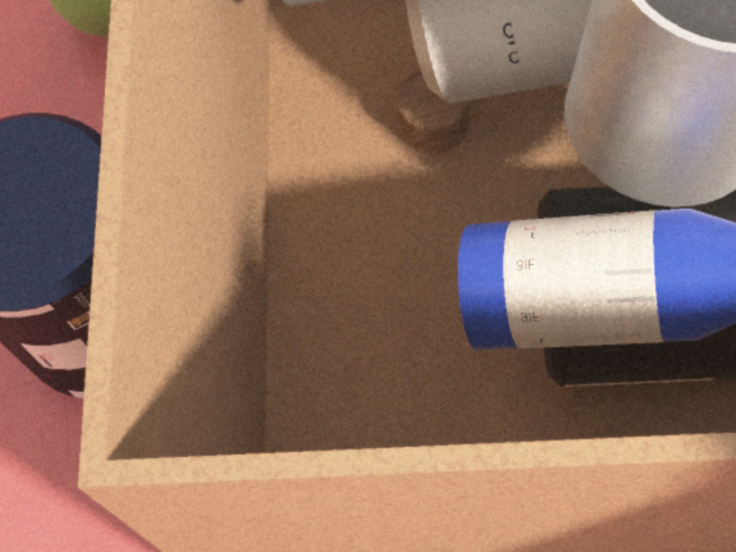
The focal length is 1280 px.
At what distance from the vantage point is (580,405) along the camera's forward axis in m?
0.500

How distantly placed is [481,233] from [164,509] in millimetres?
158

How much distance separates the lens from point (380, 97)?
559 millimetres

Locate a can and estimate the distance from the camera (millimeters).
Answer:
[19,237], 427 millimeters

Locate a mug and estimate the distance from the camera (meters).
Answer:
(694,90), 0.374 meters

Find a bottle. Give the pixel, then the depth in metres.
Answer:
(621, 278), 0.395 metres

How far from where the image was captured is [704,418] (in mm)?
494

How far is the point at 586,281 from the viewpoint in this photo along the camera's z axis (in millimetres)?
398

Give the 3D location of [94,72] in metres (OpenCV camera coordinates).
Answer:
(-0.124, -0.092, 0.579)

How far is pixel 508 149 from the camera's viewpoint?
54.4cm

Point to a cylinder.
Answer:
(430,117)

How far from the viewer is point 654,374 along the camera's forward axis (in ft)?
1.508

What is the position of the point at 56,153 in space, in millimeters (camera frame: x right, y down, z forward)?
(-106, -42, 438)

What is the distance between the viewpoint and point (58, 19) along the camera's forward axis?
59.2 cm

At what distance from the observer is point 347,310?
523mm

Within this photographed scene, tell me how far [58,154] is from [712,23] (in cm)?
23.1

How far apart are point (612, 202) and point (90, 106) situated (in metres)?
0.246

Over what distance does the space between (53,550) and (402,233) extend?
187 millimetres
